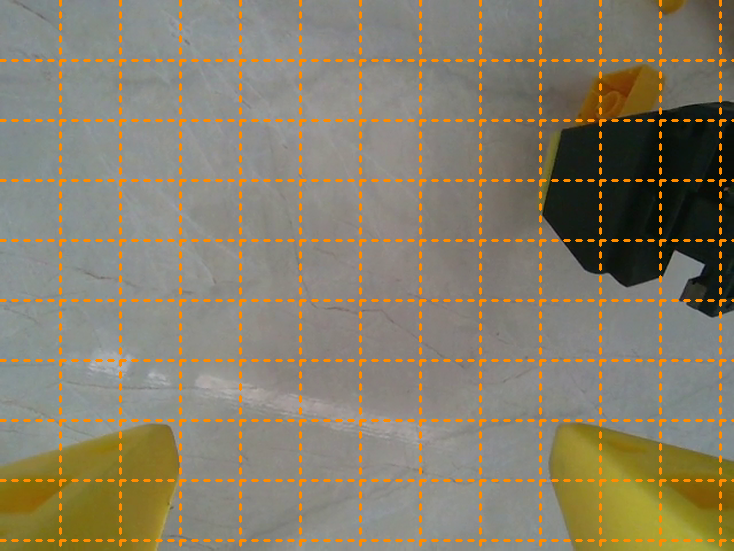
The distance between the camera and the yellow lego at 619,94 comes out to 20.2 centimetres.
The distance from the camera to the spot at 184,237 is 20.1 centimetres.
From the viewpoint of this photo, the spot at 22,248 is 18.8 centimetres away.
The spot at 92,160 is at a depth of 18.6 centimetres.
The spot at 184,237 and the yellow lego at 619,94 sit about 20.7 centimetres from each other.
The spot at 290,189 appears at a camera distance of 20.6 centimetres.
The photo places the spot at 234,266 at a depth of 20.9 centimetres.
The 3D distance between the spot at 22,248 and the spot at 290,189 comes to 11.6 centimetres.
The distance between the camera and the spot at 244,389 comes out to 22.5 centimetres.
